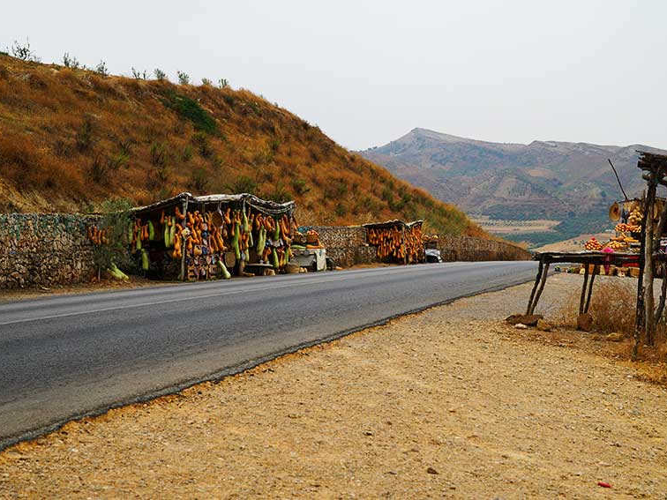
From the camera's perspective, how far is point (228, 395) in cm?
547

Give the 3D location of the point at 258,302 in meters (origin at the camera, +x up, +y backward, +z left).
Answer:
(-1.04, -11.74, 1.49)

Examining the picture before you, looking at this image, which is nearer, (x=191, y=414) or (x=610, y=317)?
(x=191, y=414)

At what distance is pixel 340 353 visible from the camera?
7.43m

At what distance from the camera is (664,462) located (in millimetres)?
4397

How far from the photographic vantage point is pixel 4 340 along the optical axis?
7.43 m

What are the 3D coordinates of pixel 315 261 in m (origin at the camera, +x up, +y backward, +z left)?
(-0.51, -26.24, 0.80)

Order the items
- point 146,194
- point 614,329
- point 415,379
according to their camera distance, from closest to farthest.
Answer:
1. point 415,379
2. point 614,329
3. point 146,194

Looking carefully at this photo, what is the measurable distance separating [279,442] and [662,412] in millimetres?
3708

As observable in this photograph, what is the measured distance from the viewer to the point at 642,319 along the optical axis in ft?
27.4

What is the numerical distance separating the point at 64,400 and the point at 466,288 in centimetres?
1255

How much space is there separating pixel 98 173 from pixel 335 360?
77.2 feet

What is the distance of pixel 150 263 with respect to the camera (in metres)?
20.1

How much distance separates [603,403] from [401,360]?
2262mm

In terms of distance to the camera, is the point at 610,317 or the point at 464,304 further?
the point at 464,304

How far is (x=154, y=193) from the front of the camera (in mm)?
29690

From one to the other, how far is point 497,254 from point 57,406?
1725 inches

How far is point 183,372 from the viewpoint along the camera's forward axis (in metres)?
6.13

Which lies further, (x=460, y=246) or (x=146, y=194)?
(x=460, y=246)

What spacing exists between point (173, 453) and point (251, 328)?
4.70 m

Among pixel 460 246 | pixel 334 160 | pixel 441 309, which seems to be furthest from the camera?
pixel 334 160

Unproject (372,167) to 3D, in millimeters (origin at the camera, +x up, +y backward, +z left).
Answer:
(8292, -60201, -3964)

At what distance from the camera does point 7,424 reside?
4.44 metres
